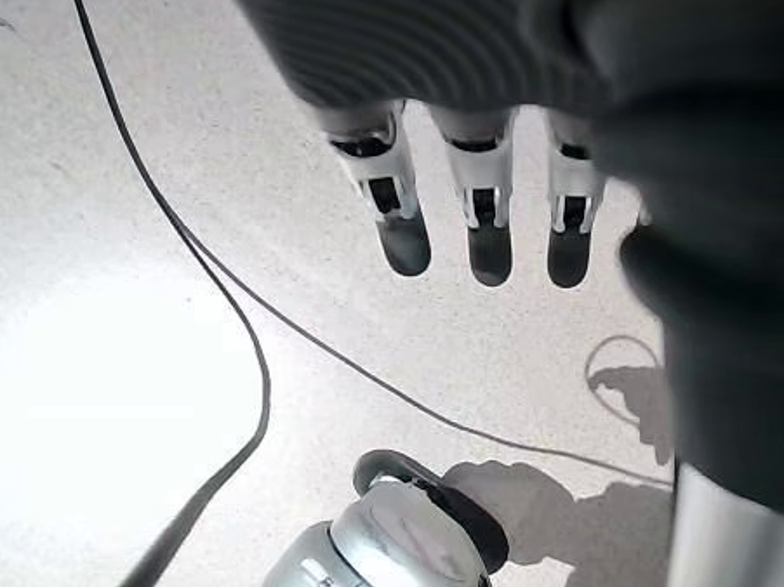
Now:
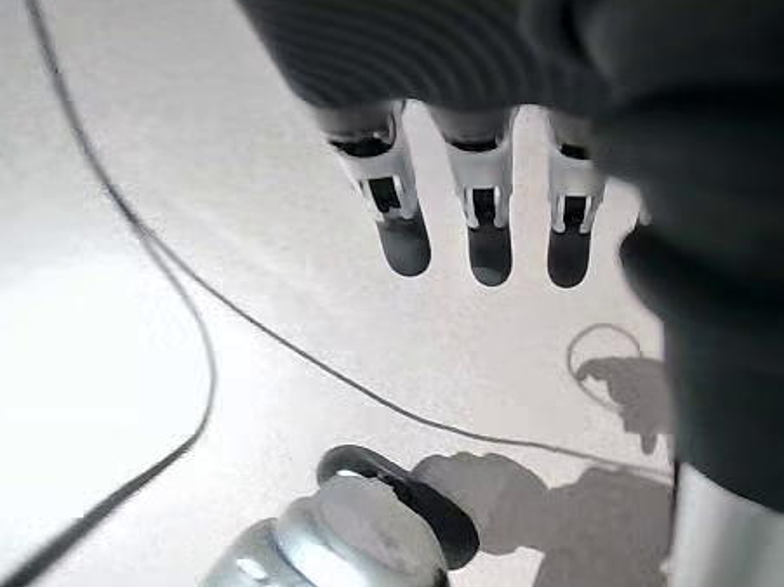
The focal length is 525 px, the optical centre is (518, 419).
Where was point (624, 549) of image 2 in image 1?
[653, 560]
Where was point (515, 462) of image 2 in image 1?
[542, 472]
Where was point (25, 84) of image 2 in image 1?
[82, 99]
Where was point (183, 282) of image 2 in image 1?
[233, 291]
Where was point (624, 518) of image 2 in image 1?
[653, 528]
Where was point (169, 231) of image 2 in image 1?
[218, 242]
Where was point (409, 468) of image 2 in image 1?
[440, 473]
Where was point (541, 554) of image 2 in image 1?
[570, 564]
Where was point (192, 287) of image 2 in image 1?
[241, 296]
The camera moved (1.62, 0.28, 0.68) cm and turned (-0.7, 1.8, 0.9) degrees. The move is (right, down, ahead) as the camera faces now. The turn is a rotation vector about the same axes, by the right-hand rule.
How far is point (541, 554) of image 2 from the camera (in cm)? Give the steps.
Same point in image 1: (570, 564)
Lens distortion: small
With the camera's turn undone = (570, 564) rotated by (0.7, -1.8, -0.9) degrees = (555, 556)
Shift in x = 555 - 541 = 14 px
Pixels from centre = 555 - 518 = 37 px
Depth = (focal length × move right - pixels from centre × move ahead) / shift = (525 × 1.62 - 37 × 0.68) / 14 = (850.5 - 25.16) / 14 = 825.34 / 14 = 59.0 cm
